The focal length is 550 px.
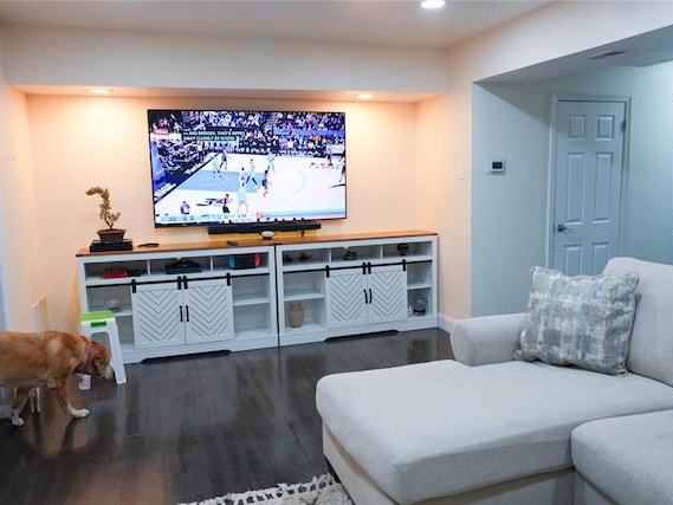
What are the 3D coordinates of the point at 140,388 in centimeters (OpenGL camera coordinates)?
(-133, -92, -377)

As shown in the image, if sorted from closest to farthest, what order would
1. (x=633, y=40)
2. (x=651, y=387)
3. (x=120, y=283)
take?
(x=651, y=387), (x=633, y=40), (x=120, y=283)

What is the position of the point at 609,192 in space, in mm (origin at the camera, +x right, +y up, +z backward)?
(2446, 540, -4870)

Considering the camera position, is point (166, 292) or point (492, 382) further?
point (166, 292)

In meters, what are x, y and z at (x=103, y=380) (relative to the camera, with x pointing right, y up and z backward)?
(-1.64, -0.90, -3.92)

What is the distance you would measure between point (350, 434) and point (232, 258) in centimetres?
276

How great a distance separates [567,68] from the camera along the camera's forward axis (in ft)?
12.7

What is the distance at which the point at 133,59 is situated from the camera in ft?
13.3

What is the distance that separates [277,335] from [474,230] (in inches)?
73.7

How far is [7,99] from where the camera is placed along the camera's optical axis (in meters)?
3.83

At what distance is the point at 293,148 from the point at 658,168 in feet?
11.0

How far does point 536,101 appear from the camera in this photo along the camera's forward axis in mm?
4620

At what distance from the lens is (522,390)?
2.24 m

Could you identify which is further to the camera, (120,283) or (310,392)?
(120,283)

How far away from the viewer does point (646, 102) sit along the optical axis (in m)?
4.91

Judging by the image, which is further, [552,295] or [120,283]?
[120,283]

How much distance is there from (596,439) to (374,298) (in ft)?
9.99

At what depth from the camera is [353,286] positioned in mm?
4779

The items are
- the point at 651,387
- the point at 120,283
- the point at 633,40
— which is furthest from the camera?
the point at 120,283

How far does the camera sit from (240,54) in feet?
14.0

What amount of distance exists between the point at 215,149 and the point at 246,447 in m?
2.63

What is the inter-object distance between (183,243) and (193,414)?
1856 millimetres

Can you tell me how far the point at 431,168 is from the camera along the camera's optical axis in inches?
202
